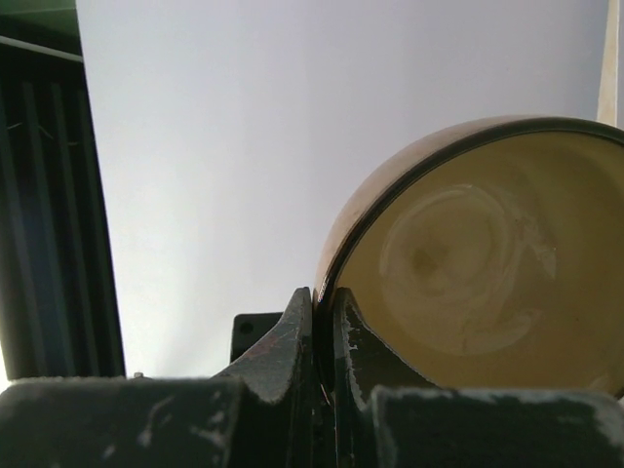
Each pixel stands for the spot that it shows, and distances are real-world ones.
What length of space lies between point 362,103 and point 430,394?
29.08 inches

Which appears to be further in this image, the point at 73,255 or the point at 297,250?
the point at 73,255

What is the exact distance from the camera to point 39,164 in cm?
192.6

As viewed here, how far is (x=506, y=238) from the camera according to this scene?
163 millimetres

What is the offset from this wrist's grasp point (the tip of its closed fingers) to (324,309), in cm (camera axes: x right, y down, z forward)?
(-0.2, 0.0, -2.8)

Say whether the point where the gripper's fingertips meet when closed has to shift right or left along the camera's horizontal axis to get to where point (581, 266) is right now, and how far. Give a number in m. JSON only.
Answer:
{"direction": "right", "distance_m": 0.102}

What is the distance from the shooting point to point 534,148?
13.9 cm

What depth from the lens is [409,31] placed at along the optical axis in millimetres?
681

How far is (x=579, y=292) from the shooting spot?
0.164 metres

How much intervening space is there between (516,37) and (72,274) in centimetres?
216.6

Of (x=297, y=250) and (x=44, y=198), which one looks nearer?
(x=297, y=250)

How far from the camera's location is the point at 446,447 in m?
0.030

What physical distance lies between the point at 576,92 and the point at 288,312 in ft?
2.312

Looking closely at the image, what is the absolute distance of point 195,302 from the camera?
0.918 m

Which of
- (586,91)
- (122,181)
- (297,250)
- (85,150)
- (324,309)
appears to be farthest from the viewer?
(85,150)

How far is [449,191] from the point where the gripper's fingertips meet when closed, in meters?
0.060

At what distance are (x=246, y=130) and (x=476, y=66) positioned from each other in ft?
1.369

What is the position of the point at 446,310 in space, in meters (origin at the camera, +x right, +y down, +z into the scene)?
(0.056, 0.032, 0.171)

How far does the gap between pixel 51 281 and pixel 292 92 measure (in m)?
1.801

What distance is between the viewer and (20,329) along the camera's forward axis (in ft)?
6.443

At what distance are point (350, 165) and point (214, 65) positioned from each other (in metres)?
0.312

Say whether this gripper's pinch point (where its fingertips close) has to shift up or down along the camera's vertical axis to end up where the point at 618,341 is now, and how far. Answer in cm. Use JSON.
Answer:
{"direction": "down", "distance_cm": 2.2}

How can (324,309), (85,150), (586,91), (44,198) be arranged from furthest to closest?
(85,150) > (44,198) > (586,91) > (324,309)

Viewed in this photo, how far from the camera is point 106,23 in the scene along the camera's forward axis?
0.835 metres

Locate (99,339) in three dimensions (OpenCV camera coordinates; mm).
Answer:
(-1111, 555, 2269)

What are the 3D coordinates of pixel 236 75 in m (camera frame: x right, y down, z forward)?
(-0.137, -0.290, 0.781)

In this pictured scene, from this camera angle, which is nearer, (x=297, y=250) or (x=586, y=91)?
(x=586, y=91)
